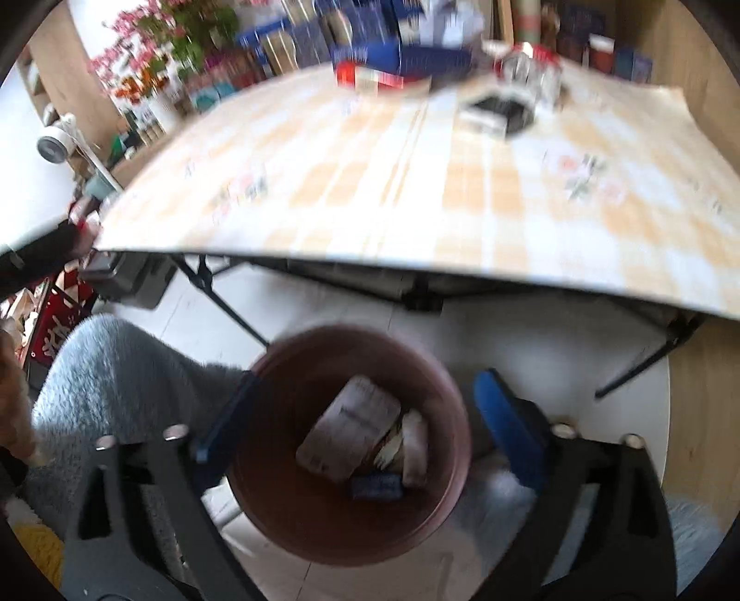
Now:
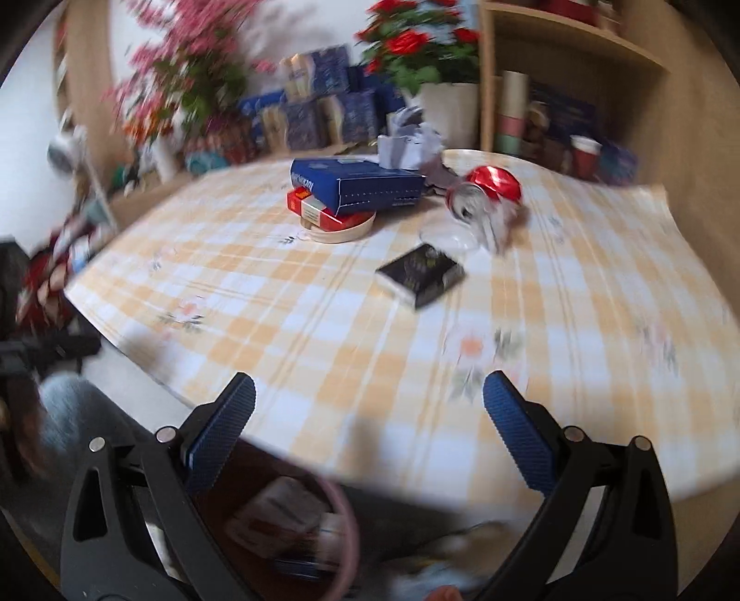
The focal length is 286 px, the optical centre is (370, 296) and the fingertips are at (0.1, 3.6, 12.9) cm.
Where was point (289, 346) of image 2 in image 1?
[388, 173]
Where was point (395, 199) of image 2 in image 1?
[449, 67]
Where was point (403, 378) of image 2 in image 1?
[523, 186]
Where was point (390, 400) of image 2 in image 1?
[519, 201]
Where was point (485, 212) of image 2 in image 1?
[538, 72]
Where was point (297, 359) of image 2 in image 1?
[403, 181]
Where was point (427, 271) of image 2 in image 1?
[508, 105]
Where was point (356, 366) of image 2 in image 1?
[472, 180]
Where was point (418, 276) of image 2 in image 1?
[503, 107]
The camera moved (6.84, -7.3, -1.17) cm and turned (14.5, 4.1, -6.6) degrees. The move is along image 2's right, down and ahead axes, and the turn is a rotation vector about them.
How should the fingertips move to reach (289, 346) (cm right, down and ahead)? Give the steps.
In image 1: (388, 173)
Lens distortion: too large to triangulate
Estimated depth ≈ 21.0 cm
Right of the camera ≈ -6.2 cm
Down from the camera ≈ 3.8 cm
From the fingertips = (right, down, depth) − fingertips = (-6.2, 3.8, 21.0) − (0.1, 3.6, 12.9) = (-6.3, 0.2, 8.1) cm
Between the fingers? no
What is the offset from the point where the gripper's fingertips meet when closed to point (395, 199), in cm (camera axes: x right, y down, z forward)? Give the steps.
In image 1: (449, 67)
Lens distortion: too large to triangulate
Estimated depth ≈ 31.5 cm
Right of the camera ≈ 2.9 cm
Down from the camera ≈ -11.2 cm
From the fingertips = (right, down, depth) − fingertips = (2.9, -11.2, 31.5) − (0.1, 3.6, 12.9) = (2.8, -14.8, 18.6) cm
Between the fingers? no
